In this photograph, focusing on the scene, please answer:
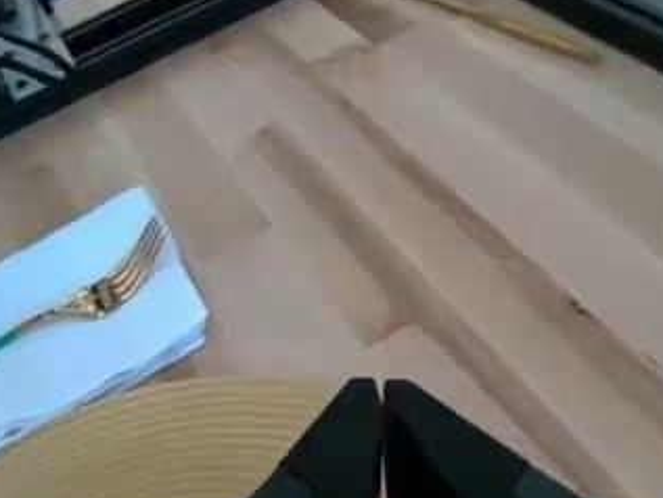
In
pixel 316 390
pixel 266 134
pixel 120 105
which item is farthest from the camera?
pixel 120 105

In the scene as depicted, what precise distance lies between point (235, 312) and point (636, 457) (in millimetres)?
187

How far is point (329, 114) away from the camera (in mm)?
428

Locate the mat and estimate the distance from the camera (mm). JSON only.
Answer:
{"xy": [176, 459], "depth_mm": 280}

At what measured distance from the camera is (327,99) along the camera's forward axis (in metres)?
0.44

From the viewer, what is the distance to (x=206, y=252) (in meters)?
0.37

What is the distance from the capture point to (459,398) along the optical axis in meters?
0.28

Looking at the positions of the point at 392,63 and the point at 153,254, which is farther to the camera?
the point at 392,63

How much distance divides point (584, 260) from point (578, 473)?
104 millimetres

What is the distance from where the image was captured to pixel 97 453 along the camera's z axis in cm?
28.9

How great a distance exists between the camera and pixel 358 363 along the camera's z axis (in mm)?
299

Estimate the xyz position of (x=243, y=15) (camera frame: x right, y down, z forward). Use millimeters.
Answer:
(-68, -179, 538)

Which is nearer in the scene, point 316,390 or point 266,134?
point 316,390

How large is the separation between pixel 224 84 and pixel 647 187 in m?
0.28

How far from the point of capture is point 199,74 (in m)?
0.50

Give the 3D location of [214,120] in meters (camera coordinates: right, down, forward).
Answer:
(-0.077, -0.083, 0.453)

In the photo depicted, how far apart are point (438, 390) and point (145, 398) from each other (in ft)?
0.43

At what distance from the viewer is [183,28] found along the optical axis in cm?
52.5
